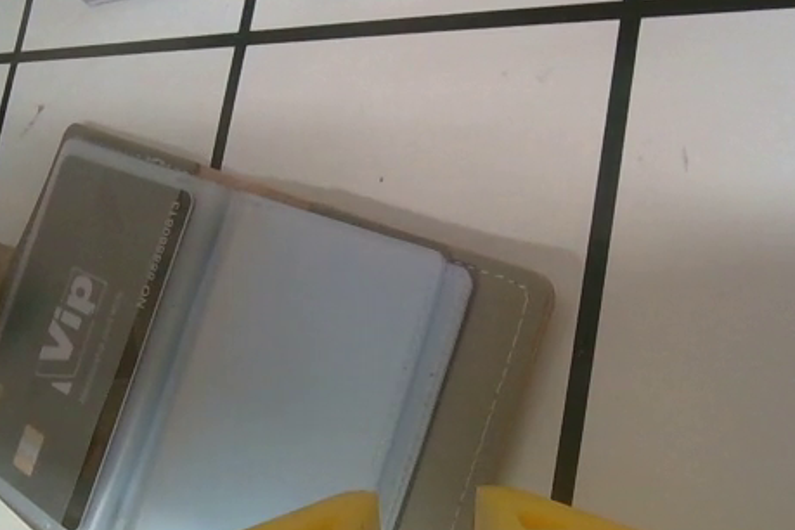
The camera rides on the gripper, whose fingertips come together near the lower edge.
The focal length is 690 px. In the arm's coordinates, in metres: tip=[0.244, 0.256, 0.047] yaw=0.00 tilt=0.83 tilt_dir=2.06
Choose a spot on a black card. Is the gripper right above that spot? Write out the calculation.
Black card: at (99, 252)
Spot straight below the gripper: (520, 502)
Offset right in the picture ≈ -0.104 m
Offset up in the picture ≈ 0.060 m
Picture right, in the arm's axes = (cos(yaw), sin(yaw)) = (cos(0.00), sin(0.00)) = (1.000, 0.000)
Picture up, in the arm's axes = (-sin(yaw), cos(yaw)) = (0.000, 1.000)
Move = offset right * picture right + offset up * picture up = -0.104 * (1.000, 0.000) + 0.060 * (0.000, 1.000) = (-0.104, 0.060) m
Goal = tip + move = (0.244, 0.256) + (-0.104, 0.060) = (0.140, 0.316) m
Distance to move = sqrt((-0.104)^2 + 0.060^2) = 0.120 m
Lined up (within 0.02 m)? 0.120 >= 0.02, so no
